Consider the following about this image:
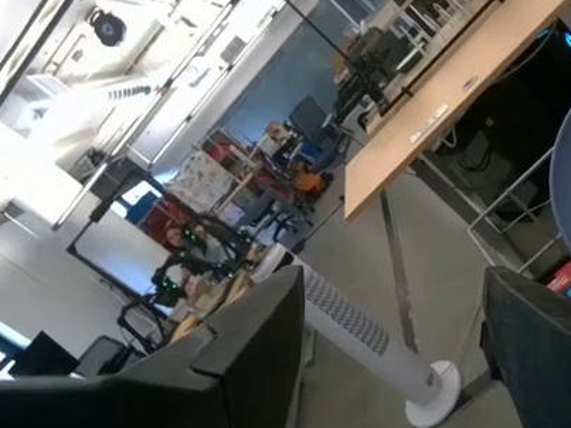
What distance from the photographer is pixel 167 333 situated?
361.1 cm

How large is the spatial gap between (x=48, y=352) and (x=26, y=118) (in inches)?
72.52

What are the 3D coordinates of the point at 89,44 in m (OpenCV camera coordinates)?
(-1.617, -1.424, 4.085)

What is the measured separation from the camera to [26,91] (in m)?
3.87

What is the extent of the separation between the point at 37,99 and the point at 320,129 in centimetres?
242.4

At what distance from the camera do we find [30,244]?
4.49 metres

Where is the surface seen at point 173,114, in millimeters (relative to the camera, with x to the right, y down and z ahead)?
(-1063, -973, 4641)

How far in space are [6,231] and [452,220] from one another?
12.784 feet

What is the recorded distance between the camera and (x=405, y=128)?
1.88m

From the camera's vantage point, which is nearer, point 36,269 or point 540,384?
point 540,384

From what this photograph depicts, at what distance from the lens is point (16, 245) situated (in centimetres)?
447.2

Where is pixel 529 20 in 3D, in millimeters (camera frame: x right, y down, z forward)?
(862, -688, 1501)

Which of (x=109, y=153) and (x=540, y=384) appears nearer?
(x=540, y=384)

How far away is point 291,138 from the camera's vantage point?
15.415 feet

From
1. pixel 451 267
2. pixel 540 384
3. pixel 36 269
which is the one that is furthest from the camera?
pixel 36 269

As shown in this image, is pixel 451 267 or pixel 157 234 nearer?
pixel 451 267

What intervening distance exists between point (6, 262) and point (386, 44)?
381.1 cm

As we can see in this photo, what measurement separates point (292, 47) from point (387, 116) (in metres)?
2.51

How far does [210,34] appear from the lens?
4352 millimetres

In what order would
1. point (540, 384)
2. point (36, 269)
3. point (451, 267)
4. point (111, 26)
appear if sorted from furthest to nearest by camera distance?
point (36, 269), point (111, 26), point (451, 267), point (540, 384)

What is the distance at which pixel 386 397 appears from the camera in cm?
212.0

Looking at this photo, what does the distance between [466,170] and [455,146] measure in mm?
152

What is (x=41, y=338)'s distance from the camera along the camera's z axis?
3.75 meters
